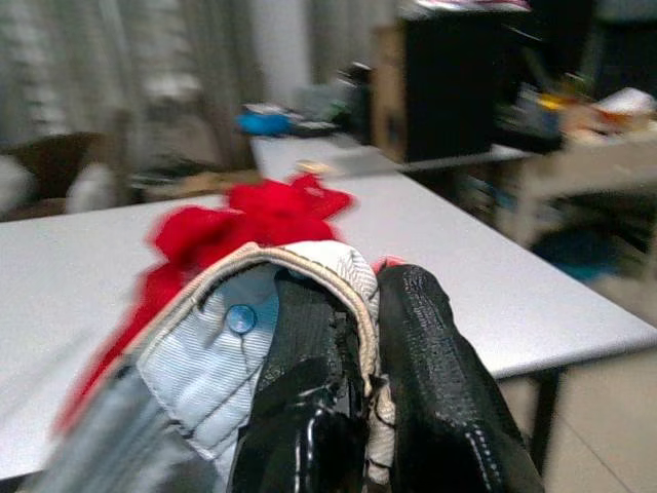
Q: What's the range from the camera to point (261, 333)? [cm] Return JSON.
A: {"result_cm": 10}
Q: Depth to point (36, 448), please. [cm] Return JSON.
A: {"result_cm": 31}
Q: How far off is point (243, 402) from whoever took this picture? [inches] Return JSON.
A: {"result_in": 4}
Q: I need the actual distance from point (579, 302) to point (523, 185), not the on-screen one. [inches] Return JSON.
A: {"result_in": 27}
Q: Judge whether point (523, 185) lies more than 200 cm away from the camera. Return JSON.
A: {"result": false}
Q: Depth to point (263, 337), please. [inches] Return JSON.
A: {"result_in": 4}
